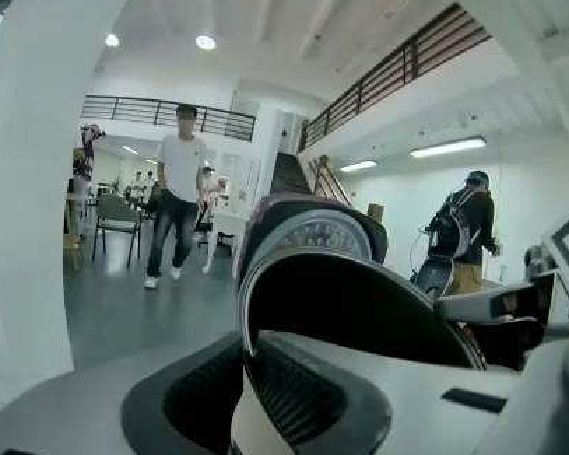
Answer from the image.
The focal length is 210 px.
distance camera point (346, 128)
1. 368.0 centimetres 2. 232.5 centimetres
1
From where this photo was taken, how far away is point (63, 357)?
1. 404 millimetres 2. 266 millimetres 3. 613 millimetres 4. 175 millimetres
1
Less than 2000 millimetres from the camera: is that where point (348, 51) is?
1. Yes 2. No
2
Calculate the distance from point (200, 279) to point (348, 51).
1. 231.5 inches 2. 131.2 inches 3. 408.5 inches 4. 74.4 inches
1
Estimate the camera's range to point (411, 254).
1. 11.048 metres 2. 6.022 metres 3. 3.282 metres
3
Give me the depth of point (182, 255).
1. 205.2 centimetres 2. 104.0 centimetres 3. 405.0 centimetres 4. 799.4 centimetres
1
